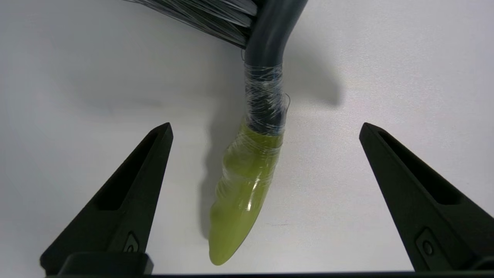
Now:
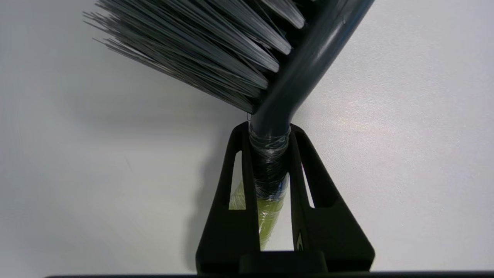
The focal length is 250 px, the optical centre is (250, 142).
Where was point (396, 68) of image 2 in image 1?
[389, 22]
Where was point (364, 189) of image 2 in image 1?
[350, 151]
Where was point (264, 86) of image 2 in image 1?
[254, 11]
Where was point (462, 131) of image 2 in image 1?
[449, 94]
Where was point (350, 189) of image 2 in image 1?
[337, 150]
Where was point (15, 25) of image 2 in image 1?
out of view
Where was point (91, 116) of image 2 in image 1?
[69, 56]
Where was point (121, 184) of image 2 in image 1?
[102, 136]
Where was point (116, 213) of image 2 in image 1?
[96, 168]
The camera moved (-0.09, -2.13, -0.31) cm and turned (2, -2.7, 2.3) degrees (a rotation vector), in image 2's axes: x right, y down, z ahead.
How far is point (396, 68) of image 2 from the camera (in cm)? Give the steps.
In image 1: (389, 22)
Lens distortion: small
Corrected for the turn = (389, 22) rotated by (-2, 2.7, -2.3) degrees = (397, 24)
Parallax in y = 24 − 68 = -44 px
Pixels from centre = 24 − 142 = -118 px
Depth = (focal length × move down − pixels from centre × move ahead) / parallax = (250 × (-2.13) − (-118) × (-0.31)) / (-44) = (-532.5 − 36.58) / (-44) = -569.08 / (-44) = 12.9 cm
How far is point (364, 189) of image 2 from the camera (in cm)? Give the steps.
In image 1: (350, 151)
Lens distortion: small
Corrected for the turn = (350, 151) rotated by (-2, 2.7, -2.3) degrees = (365, 156)
Parallax in y = 156 − 189 = -33 px
Pixels from centre = 156 − 142 = 14 px
Depth = (focal length × move down − pixels from centre × move ahead) / parallax = (250 × (-2.13) − 14 × (-0.31)) / (-33) = (-532.5 − (-4.34)) / (-33) = -528.16 / (-33) = 16.0 cm
